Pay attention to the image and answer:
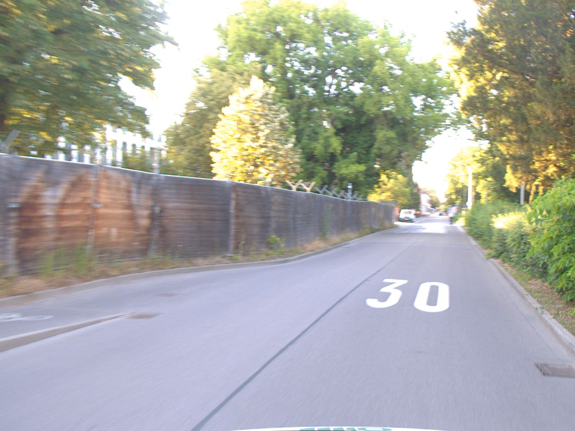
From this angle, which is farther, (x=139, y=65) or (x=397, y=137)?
(x=397, y=137)

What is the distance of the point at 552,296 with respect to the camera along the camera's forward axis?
1034 centimetres

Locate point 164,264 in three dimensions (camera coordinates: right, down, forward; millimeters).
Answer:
(-3124, 1181, 14973)

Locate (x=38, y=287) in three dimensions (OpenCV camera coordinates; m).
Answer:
(-4.43, 1.22, 10.55)

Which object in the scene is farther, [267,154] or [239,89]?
[239,89]

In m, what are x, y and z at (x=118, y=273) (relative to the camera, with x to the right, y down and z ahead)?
(-3.75, 1.22, 13.06)

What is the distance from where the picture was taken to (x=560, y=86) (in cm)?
1505

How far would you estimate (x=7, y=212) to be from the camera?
1037 cm

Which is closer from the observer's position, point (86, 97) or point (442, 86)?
point (86, 97)

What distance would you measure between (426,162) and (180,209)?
30.7 m

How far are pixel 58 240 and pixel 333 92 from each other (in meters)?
33.7

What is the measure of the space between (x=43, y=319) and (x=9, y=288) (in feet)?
7.18

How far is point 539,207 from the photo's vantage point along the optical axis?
9660mm

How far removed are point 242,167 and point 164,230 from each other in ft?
34.5

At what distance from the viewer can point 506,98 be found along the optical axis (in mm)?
18817

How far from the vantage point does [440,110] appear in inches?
1776

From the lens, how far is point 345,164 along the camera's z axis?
3771 cm

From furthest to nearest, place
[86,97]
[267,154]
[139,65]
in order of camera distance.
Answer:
1. [267,154]
2. [139,65]
3. [86,97]

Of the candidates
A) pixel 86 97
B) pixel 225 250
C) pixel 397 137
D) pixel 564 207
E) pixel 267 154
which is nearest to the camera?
pixel 564 207

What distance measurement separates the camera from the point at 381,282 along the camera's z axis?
1257 cm

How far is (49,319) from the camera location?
846cm

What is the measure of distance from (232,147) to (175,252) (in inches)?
445

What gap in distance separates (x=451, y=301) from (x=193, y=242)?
797 cm
